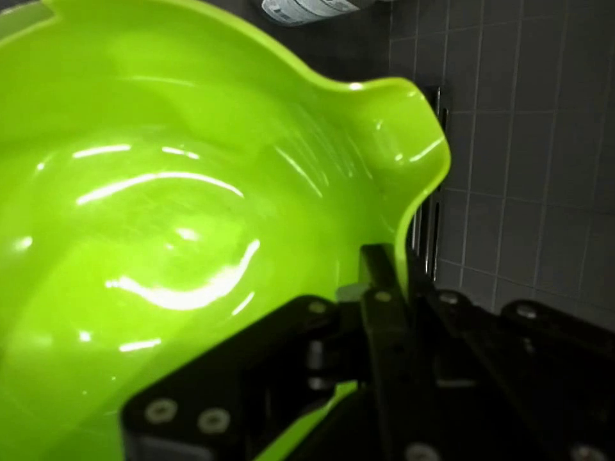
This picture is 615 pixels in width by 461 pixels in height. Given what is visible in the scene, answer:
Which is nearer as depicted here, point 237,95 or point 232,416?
point 232,416

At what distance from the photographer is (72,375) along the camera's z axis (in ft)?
0.69

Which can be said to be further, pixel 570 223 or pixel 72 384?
pixel 570 223

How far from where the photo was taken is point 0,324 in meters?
0.20

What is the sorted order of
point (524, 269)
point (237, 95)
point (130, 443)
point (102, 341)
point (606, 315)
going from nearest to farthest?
point (130, 443) < point (237, 95) < point (102, 341) < point (606, 315) < point (524, 269)

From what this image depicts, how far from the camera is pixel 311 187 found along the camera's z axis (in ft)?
0.71

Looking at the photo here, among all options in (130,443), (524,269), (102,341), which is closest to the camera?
(130,443)

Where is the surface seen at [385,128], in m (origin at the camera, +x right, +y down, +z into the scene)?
(0.029, -0.039, 0.177)

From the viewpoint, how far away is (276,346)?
103mm

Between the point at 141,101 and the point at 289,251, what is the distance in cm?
9.4

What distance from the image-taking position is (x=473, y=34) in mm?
550

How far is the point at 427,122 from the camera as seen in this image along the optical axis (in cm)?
17.4

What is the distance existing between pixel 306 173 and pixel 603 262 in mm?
403

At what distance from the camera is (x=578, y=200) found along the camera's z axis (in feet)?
1.60

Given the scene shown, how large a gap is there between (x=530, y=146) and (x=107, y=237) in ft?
1.51

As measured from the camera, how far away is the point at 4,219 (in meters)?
0.20

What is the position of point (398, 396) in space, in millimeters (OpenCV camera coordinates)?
(16, 29, 82)

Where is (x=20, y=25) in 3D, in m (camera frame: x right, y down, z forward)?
(-0.094, -0.067, 0.154)

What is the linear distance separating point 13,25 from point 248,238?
0.409ft

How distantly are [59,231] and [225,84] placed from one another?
10.2cm

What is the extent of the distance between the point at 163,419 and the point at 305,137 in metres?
0.14

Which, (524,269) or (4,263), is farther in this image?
(524,269)

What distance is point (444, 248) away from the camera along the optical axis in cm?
62.6
